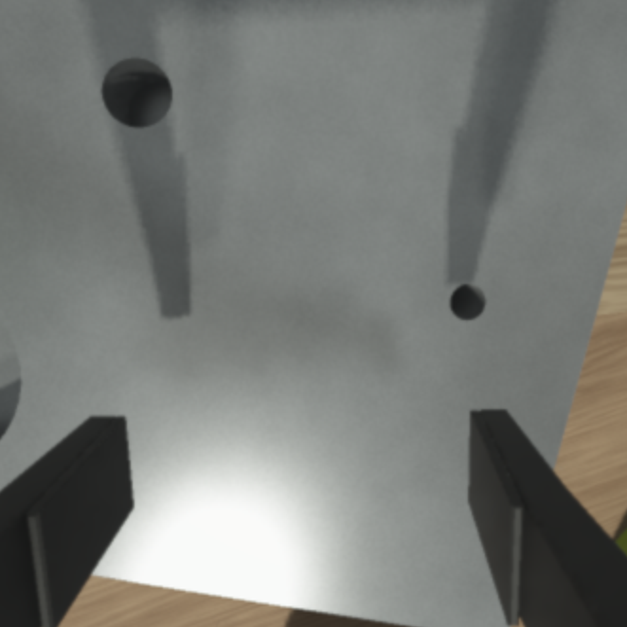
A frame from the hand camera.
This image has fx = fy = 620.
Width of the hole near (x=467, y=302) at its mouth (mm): 9 millimeters
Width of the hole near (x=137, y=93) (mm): 16 millimeters
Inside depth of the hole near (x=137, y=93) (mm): 25 millimeters
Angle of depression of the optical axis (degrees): 81 degrees
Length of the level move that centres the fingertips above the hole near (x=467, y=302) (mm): 49 millimeters
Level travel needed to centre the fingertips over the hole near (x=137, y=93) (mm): 80 millimeters
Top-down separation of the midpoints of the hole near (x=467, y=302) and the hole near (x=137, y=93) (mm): 94 millimeters
